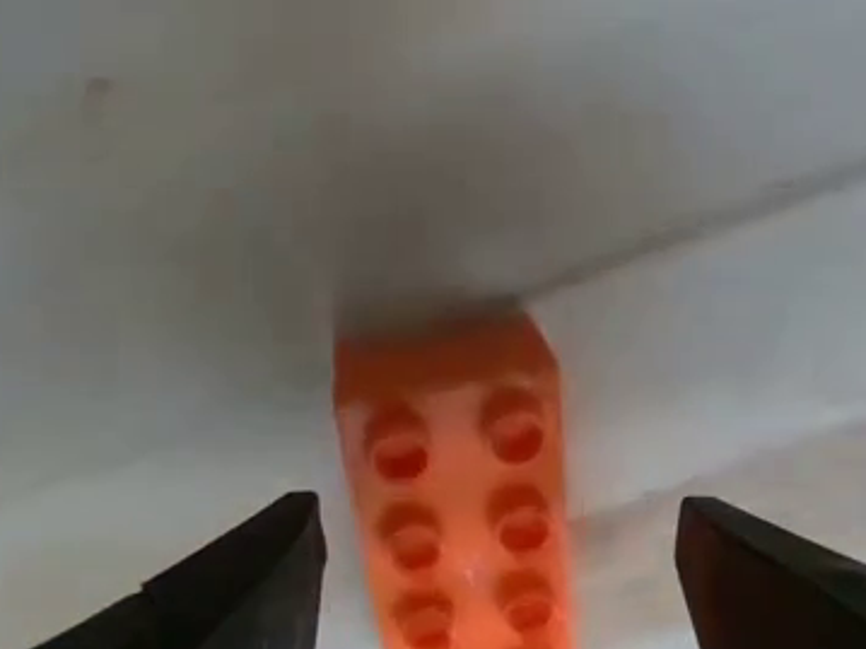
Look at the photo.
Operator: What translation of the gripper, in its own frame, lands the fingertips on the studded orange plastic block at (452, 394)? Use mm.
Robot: To get to the studded orange plastic block: 9 mm left, 18 mm up and 5 mm forward.
